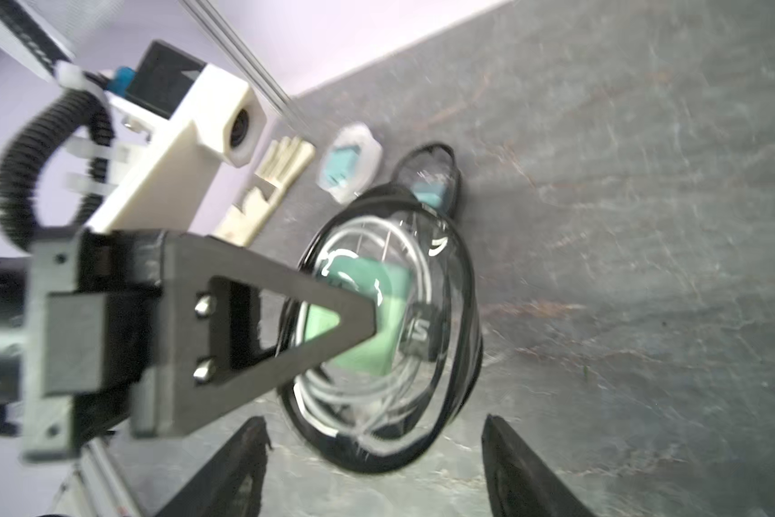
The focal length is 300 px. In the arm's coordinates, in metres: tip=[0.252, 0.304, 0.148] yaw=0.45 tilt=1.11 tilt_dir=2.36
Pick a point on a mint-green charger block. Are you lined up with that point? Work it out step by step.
Mint-green charger block: pixel (386, 301)
Going straight down, the gripper lands at: (404, 440)
Offset right in the image: about 0.004 m
Offset up in the image: about 0.043 m
Image right, in the arm's axes = (cos(yaw), sin(yaw)) = (cos(0.45), sin(0.45)) = (0.900, 0.435)
Image up, in the arm's axes = (-sin(yaw), cos(yaw)) = (-0.435, 0.900)
Move = offset right * image right + offset up * image up = 0.004 * (0.900, 0.435) + 0.043 * (-0.435, 0.900) = (-0.015, 0.040) m
New position = tip + move = (0.252, 0.304) + (-0.015, 0.040) = (0.237, 0.344) m
Length of the move = sqrt((-0.015)^2 + 0.040^2) = 0.043 m
Lined up (within 0.02 m)? 0.043 >= 0.02, so no
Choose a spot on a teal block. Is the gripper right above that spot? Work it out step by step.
Teal block: pixel (348, 162)
Going straight down, the gripper lands at: (404, 440)
Offset right in the image: about -0.120 m
Offset up in the image: about 0.303 m
Image right, in the arm's axes = (cos(yaw), sin(yaw)) = (cos(0.45), sin(0.45)) = (0.900, 0.435)
Image up, in the arm's axes = (-sin(yaw), cos(yaw)) = (-0.435, 0.900)
Move = offset right * image right + offset up * image up = -0.120 * (0.900, 0.435) + 0.303 * (-0.435, 0.900) = (-0.240, 0.221) m
New position = tip + move = (0.252, 0.304) + (-0.240, 0.221) = (0.012, 0.525) m
Length of the move = sqrt((-0.240)^2 + 0.221^2) = 0.326 m
Lined up (within 0.02 m)? 0.326 >= 0.02, so no
